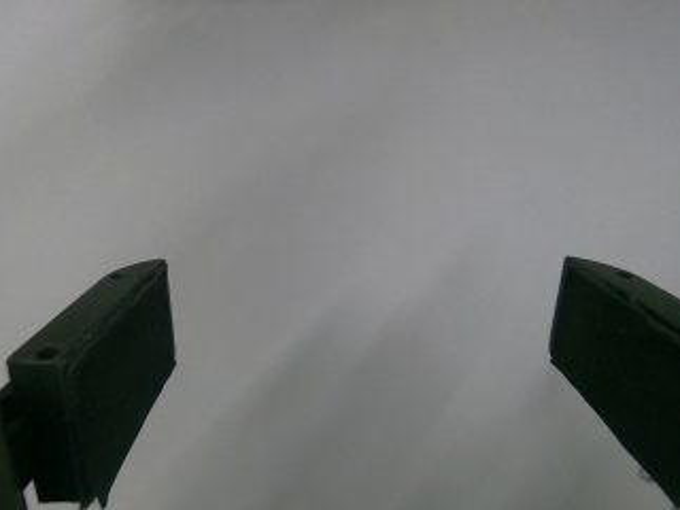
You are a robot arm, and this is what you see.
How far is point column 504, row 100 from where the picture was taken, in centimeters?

17.4

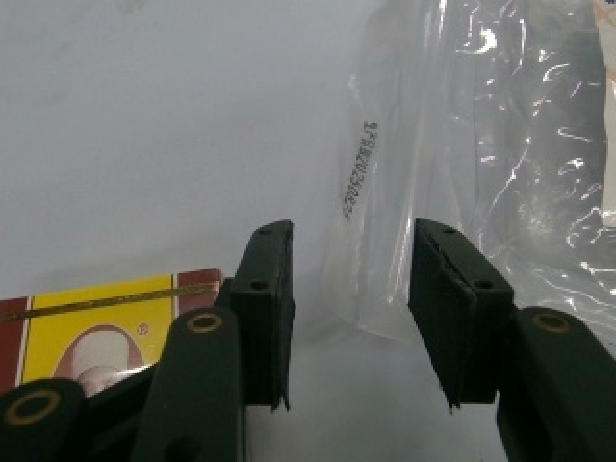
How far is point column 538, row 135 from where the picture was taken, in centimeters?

14.5

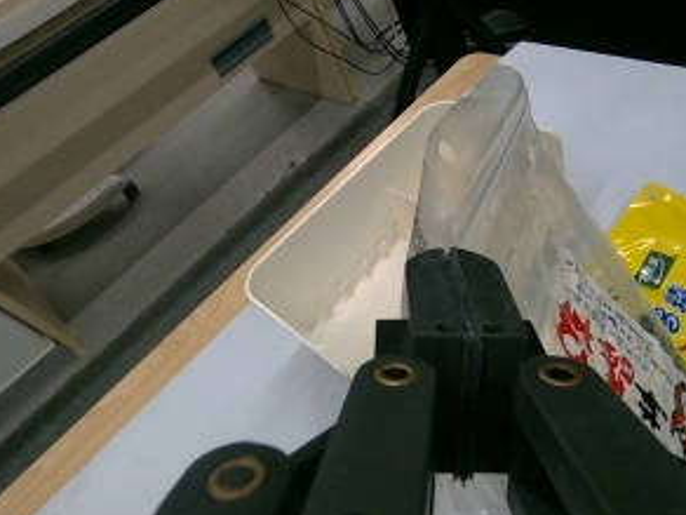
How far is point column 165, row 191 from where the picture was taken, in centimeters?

183.7

